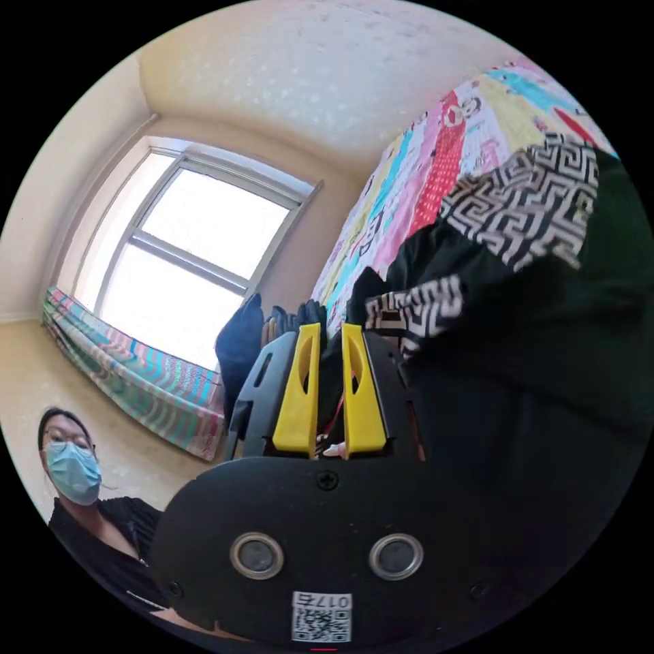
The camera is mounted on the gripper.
Point (175, 316) is at a depth of 114.3 centimetres.
Looking at point (445, 401) and point (328, 187), the camera sits closer to point (445, 401).
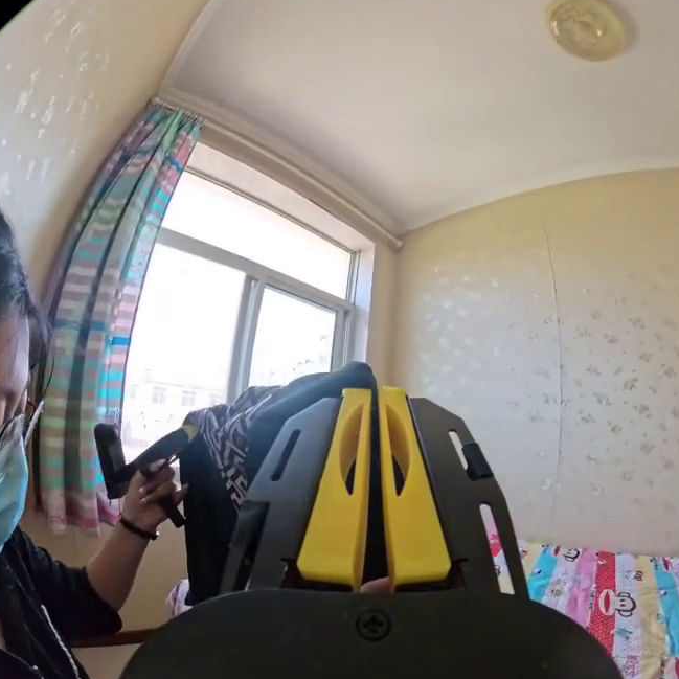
Point (254, 225) is at a depth of 210.7 centimetres.
Looking at point (268, 545) and point (629, 310), the camera sits closer to point (268, 545).
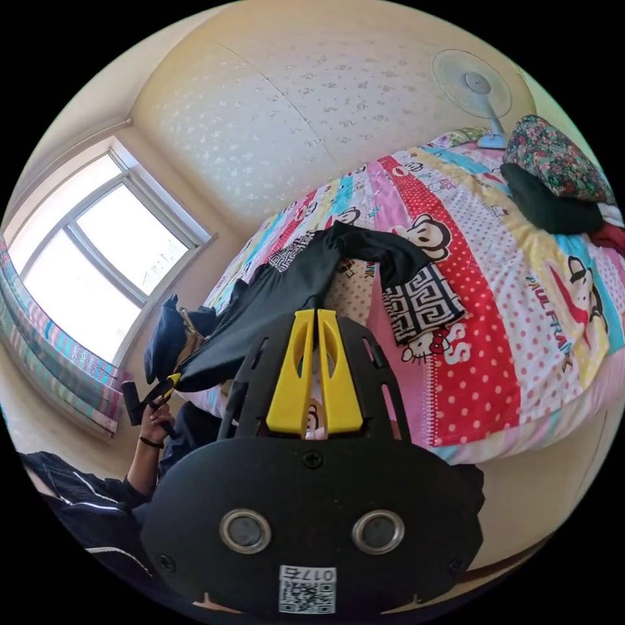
Point (157, 233) is at a depth of 127.8 centimetres.
Looking at point (471, 291) and point (332, 167), the camera sits closer to point (471, 291).
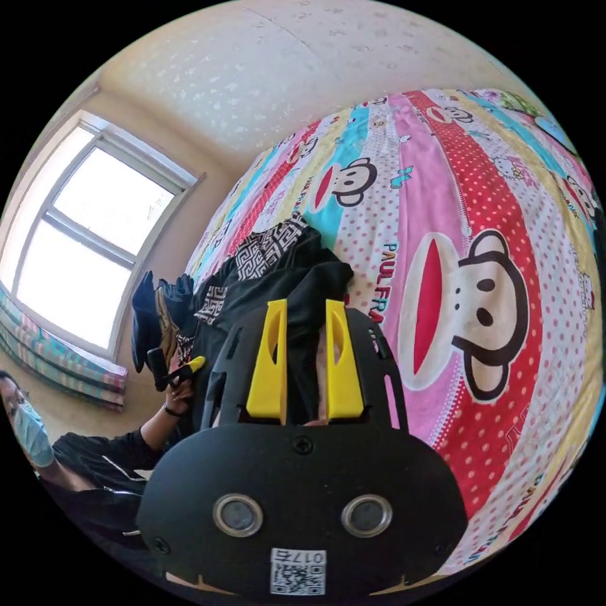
Point (451, 341) is at a depth of 14.1 centimetres.
